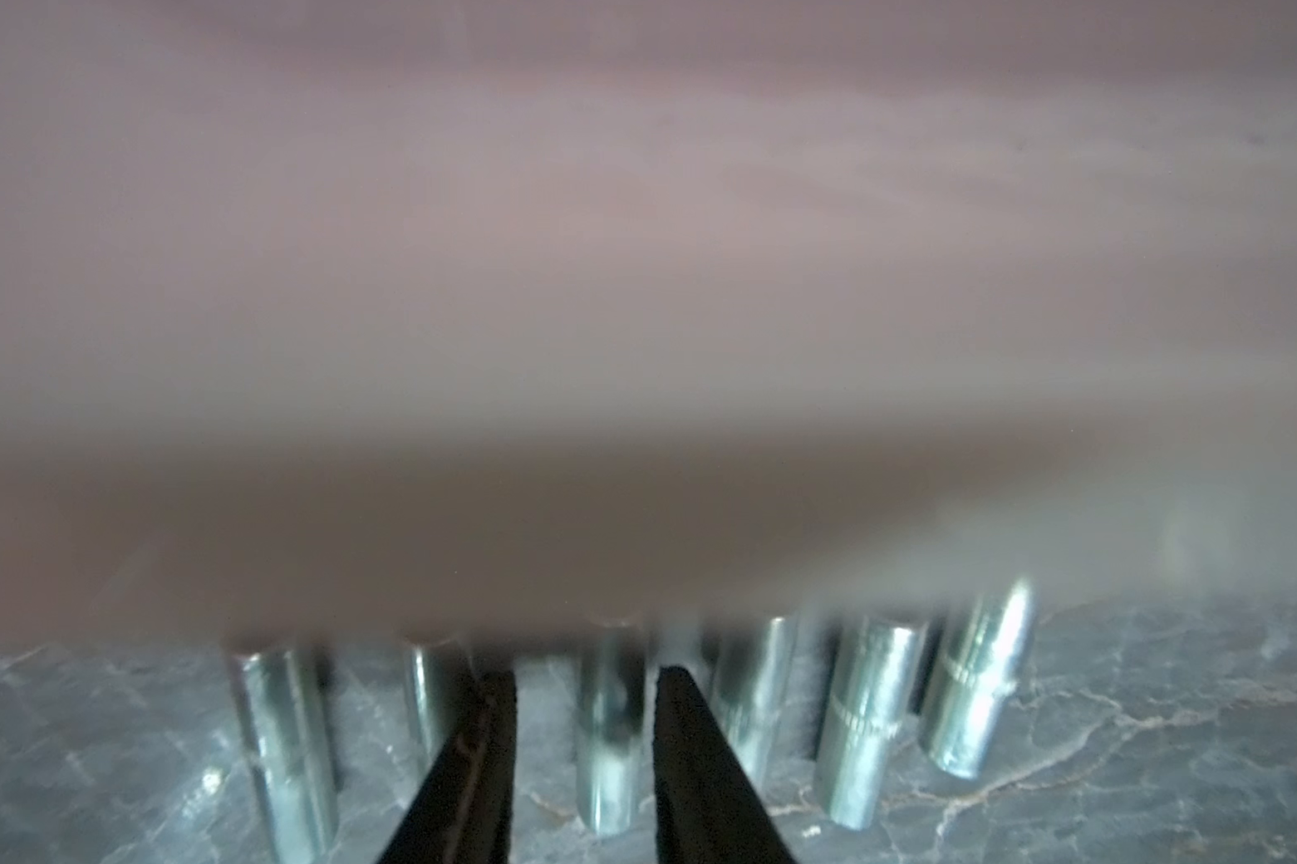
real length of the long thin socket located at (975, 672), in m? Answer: approx. 0.035 metres
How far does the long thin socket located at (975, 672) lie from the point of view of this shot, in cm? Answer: approx. 9.8 centimetres
